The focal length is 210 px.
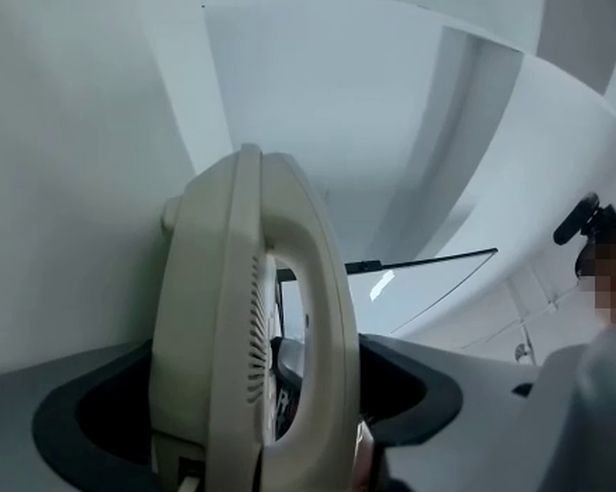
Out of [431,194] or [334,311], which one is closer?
[334,311]

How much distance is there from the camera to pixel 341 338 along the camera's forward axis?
0.074 metres

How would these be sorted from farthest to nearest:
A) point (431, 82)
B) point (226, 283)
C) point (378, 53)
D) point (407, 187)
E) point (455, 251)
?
point (455, 251) → point (407, 187) → point (431, 82) → point (378, 53) → point (226, 283)

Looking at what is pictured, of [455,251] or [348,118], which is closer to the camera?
[348,118]

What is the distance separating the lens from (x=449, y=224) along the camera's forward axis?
798 millimetres

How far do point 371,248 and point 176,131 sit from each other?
108.5 cm

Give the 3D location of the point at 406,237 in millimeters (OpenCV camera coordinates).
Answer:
(482, -39, 1032)

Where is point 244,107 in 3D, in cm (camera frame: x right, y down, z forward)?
(-15.4, -37.1, 48.1)

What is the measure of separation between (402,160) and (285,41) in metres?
0.527

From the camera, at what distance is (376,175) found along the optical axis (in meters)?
0.749

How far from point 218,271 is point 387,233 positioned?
1057 mm

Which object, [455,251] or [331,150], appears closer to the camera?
[331,150]

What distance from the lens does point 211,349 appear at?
0.197ft

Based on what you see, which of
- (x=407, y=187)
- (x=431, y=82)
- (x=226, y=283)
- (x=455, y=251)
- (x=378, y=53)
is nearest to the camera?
(x=226, y=283)

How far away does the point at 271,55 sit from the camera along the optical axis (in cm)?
38.8

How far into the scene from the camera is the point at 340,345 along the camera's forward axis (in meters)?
0.073

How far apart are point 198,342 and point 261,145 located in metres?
0.628

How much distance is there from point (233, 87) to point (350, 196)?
1.807ft

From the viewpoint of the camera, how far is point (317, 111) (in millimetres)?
530

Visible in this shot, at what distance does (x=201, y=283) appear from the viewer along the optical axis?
0.068m

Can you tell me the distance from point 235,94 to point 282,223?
54.8 centimetres

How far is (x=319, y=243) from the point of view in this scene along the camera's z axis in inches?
3.33

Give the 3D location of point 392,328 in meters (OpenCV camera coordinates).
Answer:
(0.620, 0.592, 1.491)
